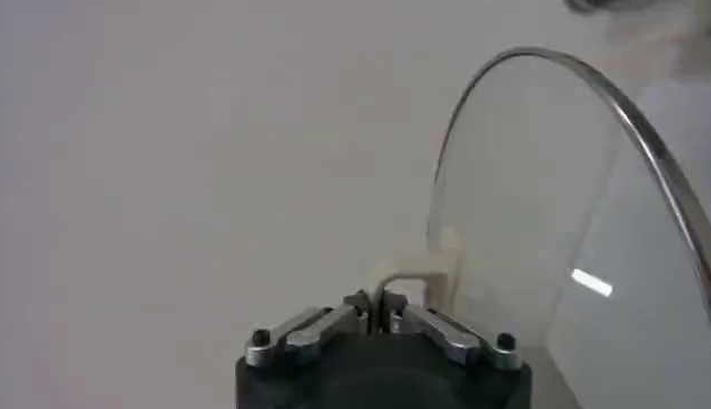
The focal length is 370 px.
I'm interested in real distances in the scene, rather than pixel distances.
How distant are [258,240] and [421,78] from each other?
1.125 ft

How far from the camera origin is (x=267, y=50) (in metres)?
0.55

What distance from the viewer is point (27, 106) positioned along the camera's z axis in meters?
0.56

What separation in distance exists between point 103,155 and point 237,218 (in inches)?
9.01

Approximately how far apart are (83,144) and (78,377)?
387 mm

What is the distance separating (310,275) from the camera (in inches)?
22.68

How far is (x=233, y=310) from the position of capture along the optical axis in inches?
23.23

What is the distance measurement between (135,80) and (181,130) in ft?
0.34

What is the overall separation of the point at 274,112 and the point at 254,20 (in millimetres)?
138

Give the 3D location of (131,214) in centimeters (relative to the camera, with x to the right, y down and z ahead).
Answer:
(-34.9, 1.5, 57.7)

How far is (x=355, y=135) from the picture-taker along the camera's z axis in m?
0.55

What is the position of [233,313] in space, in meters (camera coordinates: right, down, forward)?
(-0.194, 0.173, 0.589)

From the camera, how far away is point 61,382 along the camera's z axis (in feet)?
2.02

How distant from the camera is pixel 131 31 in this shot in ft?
1.82

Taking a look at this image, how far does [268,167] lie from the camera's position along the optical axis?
56.1 centimetres

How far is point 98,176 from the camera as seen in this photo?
1.877 feet

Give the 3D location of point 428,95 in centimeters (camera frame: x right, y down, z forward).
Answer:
(10.7, -15.9, 54.2)

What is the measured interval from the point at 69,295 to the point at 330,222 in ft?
1.45
